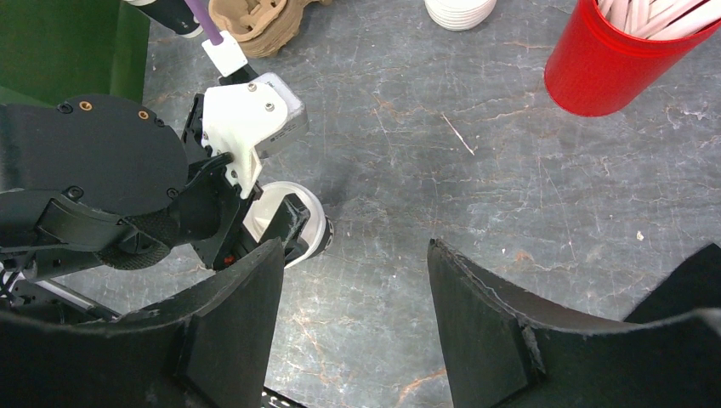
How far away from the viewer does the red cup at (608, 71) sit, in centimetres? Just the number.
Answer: 34.2
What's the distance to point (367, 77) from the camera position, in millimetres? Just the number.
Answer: 504
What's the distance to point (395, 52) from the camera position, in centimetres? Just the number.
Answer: 49.9
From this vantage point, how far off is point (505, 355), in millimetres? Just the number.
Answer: 71
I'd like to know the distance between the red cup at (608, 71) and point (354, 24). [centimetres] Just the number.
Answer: 32.6
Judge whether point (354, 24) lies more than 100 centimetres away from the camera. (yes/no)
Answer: no
